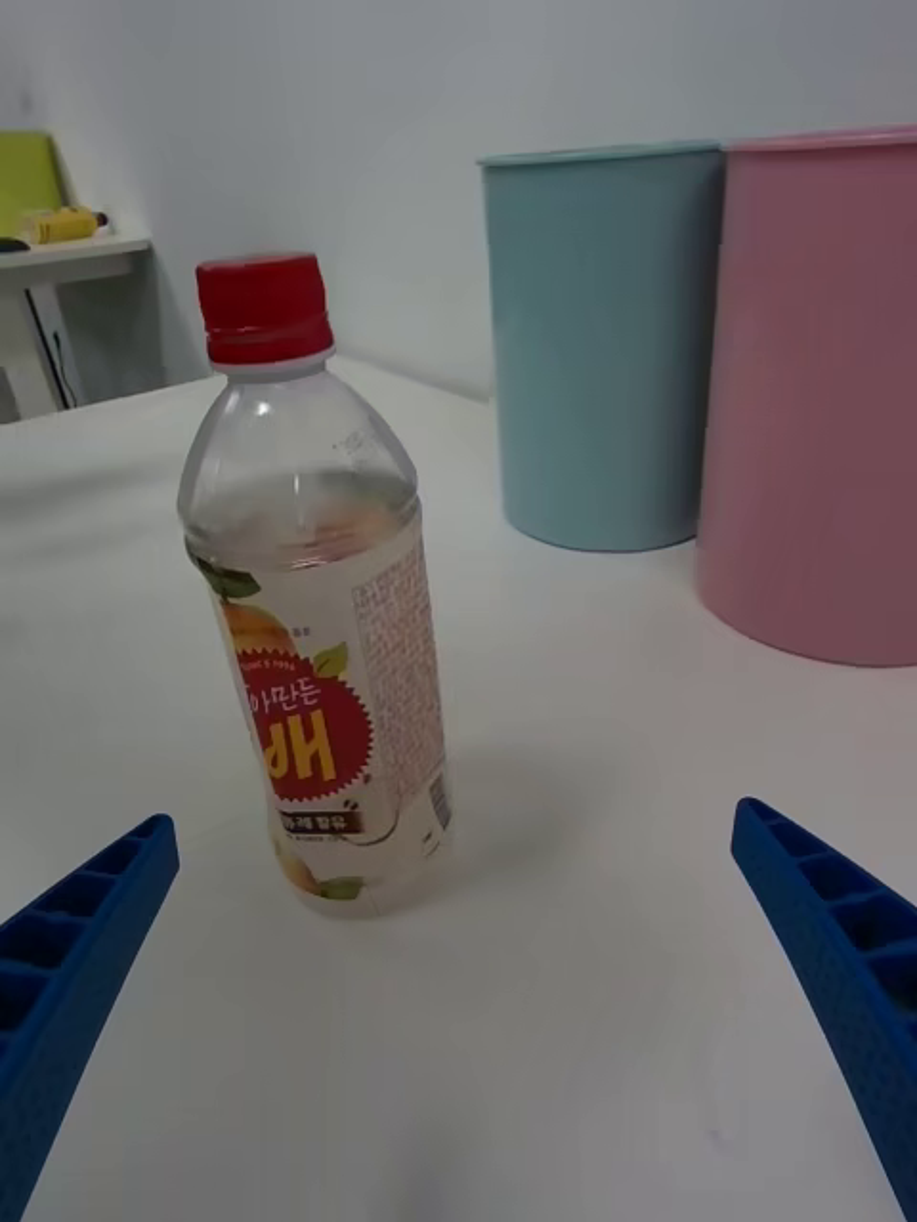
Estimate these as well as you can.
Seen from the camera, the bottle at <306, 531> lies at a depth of 19 centimeters.
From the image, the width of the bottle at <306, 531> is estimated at 6 centimeters.
